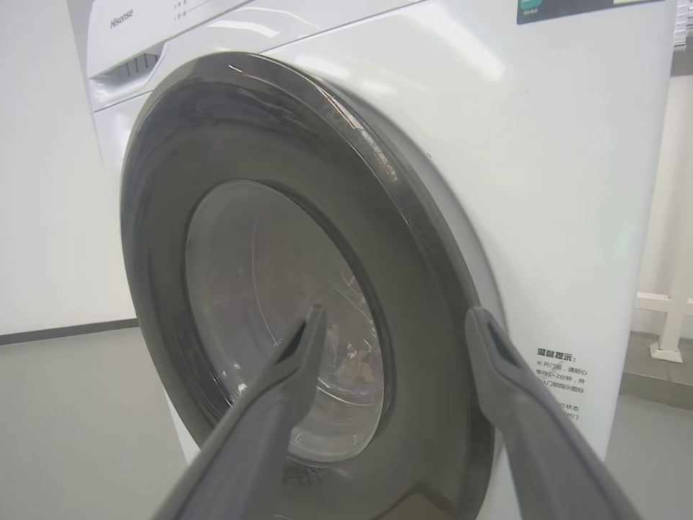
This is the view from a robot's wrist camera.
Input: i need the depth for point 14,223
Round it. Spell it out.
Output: one hundred forty-three centimetres
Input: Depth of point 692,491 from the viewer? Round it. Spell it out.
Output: fifty-five centimetres
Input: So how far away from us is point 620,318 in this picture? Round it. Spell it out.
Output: sixteen centimetres
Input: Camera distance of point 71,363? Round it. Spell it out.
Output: one hundred thirty-three centimetres
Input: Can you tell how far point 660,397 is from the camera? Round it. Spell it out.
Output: seventy-two centimetres
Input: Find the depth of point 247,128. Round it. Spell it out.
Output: twenty-four centimetres
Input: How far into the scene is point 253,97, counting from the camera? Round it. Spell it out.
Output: twenty-two centimetres
